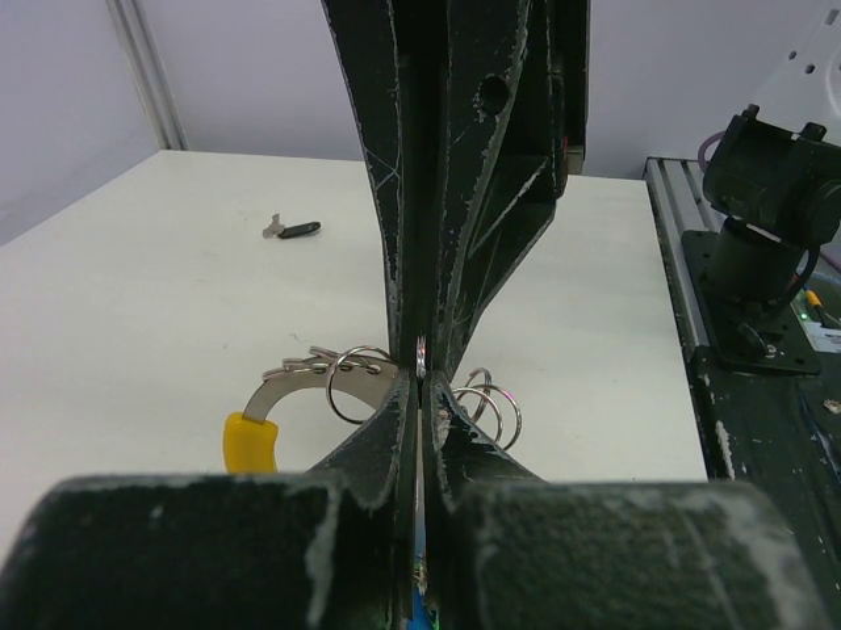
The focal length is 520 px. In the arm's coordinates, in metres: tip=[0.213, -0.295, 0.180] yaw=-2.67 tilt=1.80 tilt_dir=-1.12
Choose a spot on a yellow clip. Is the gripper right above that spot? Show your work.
Yellow clip: pixel (250, 440)
Going straight down, the gripper lands at: (420, 380)
Gap right in the image ≈ -0.062 m
Gap up in the image ≈ 0.008 m (measured parallel to the ground, though from here the point appears below the landing spot)
Image right, in the arm's axes = (cos(yaw), sin(yaw)) = (cos(-2.67), sin(-2.67)) = (-0.891, -0.454)
Image up, in the arm's axes = (-sin(yaw), cos(yaw)) = (0.454, -0.891)
Move = gap right × image right + gap up × image up = -0.062 × (-0.891, -0.454) + 0.008 × (0.454, -0.891) = (0.059, 0.021) m
Goal = tip + move = (0.213, -0.295) + (0.059, 0.021) = (0.272, -0.274) m
Distance to move = √(0.059² + 0.021²) = 0.063 m
Lined up (within 0.02 m)? 0.063 ≥ 0.02, so no
